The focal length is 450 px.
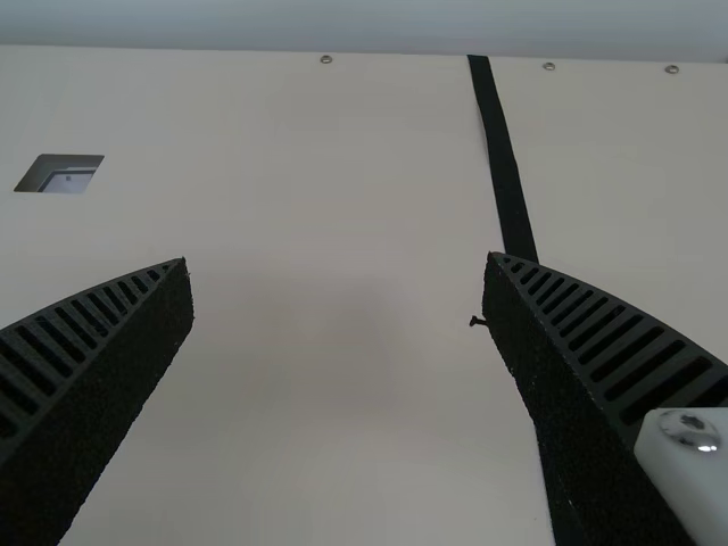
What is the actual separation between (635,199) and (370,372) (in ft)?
0.932

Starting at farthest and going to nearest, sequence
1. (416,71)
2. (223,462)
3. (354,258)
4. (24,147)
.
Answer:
(416,71) > (24,147) > (354,258) > (223,462)

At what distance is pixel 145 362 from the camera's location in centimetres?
9.7

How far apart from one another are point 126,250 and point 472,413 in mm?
285

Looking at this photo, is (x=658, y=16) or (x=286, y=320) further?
(x=658, y=16)

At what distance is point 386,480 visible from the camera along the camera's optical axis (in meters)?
0.253

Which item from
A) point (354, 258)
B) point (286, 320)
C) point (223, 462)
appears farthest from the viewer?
point (354, 258)

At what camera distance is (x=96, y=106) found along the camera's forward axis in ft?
1.526

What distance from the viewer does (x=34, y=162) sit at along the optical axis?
41.2 centimetres

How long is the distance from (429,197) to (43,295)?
31.0cm

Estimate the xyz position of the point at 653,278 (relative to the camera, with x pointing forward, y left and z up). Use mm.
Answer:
(339, -221, -4)

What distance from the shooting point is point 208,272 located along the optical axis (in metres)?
0.339

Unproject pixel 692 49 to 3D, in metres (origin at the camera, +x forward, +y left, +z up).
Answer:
(0.542, -0.401, 0.273)

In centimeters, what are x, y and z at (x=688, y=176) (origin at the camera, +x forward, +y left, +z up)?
(40.8, -29.9, 8.8)

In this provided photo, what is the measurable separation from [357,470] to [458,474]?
0.058 metres

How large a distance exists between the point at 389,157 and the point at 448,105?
0.353 ft

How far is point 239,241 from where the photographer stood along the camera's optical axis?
1.173 feet

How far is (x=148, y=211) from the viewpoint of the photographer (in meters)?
0.376

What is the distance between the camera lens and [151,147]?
42.6 cm

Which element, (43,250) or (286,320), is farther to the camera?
(43,250)

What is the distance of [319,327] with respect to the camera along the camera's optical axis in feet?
1.024

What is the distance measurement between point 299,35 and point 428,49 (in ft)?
0.532

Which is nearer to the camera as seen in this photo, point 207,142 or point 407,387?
point 407,387
